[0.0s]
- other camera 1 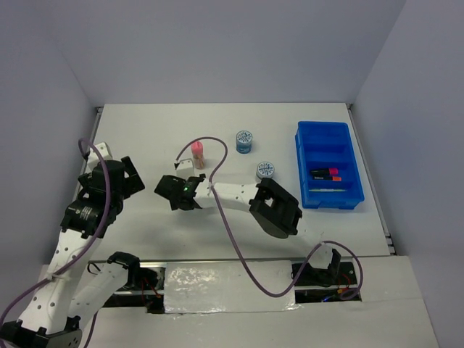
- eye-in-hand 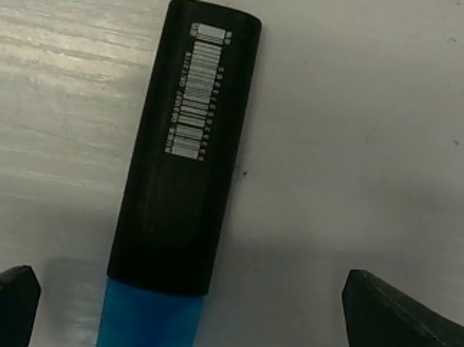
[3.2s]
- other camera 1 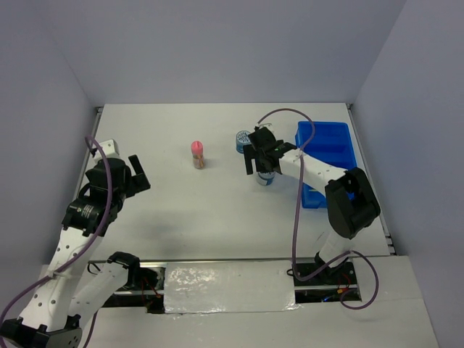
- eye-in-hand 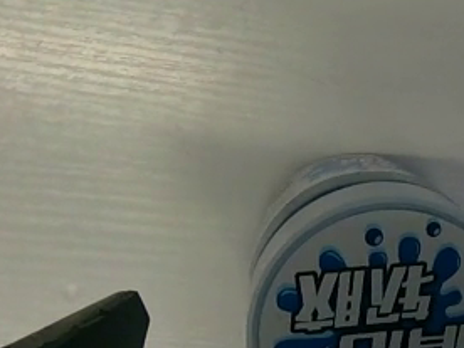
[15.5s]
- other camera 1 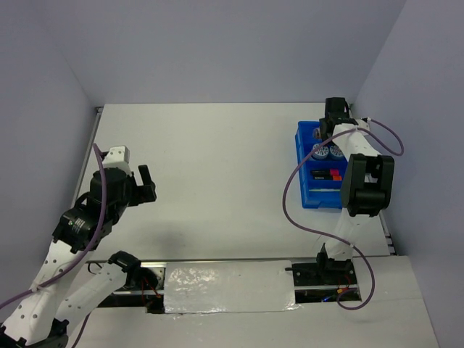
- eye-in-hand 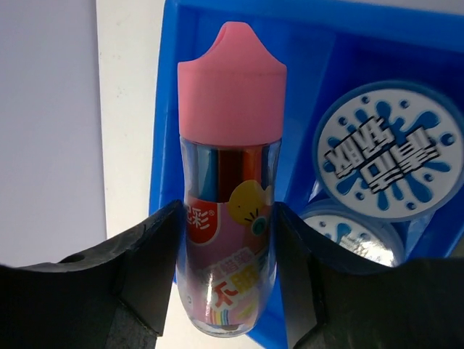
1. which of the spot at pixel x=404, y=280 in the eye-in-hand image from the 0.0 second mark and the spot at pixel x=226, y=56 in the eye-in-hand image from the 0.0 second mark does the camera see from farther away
The spot at pixel x=404, y=280 in the eye-in-hand image from the 0.0 second mark is the more distant one.
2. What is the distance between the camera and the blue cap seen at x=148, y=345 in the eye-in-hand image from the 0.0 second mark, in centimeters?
Maybe 14.6cm.
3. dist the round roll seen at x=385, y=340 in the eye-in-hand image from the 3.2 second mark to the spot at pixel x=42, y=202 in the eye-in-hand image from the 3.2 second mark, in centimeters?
About 12.3cm.
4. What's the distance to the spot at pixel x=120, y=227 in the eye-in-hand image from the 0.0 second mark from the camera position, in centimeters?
It's about 14.5cm away.
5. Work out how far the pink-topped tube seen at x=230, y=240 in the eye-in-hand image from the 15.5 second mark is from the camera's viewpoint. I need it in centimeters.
I'd estimate 11.9cm.
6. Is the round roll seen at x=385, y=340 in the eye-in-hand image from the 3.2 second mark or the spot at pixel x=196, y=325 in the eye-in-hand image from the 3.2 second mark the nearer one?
The closer one is the round roll seen at x=385, y=340 in the eye-in-hand image from the 3.2 second mark.
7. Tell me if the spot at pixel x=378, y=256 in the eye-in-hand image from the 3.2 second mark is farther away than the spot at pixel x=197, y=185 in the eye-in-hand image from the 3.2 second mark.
Nope.
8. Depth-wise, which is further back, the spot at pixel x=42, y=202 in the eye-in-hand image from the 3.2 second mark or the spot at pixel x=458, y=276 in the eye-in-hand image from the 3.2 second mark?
The spot at pixel x=42, y=202 in the eye-in-hand image from the 3.2 second mark is the more distant one.
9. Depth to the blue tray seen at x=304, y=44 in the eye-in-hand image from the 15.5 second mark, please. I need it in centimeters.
About 15.1cm from the camera.
